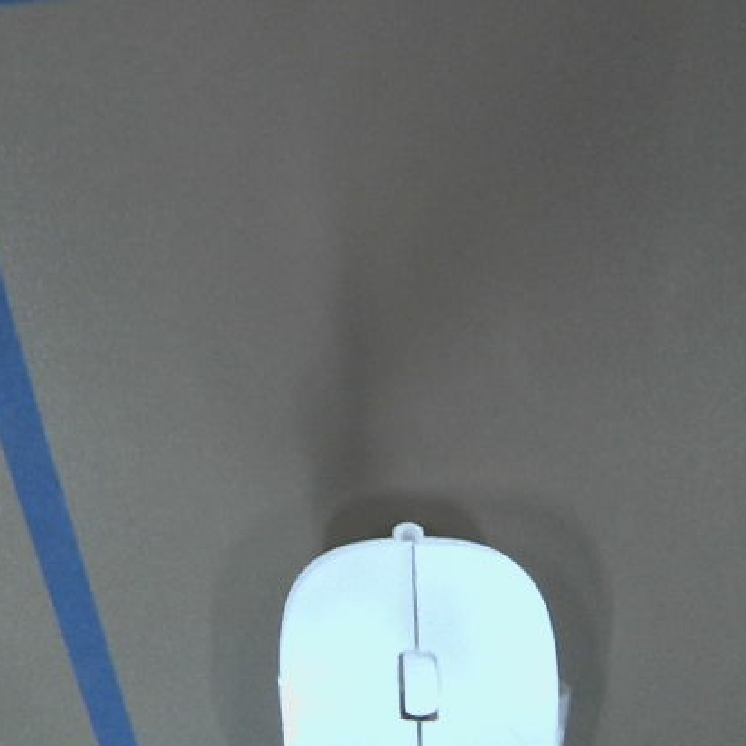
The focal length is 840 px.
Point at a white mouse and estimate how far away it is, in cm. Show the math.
Position in the image: (418, 645)
Edge pixels: (280, 651), (555, 651)
Apparent size = 555 - 280 = 275 px
Real size: about 5.6 cm
Distance = focal length * real size / apparent size = 840 * 5.6 / 275 = 17.1 cm
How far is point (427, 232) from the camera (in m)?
0.155
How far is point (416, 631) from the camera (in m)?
0.169
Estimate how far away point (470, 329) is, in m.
0.163
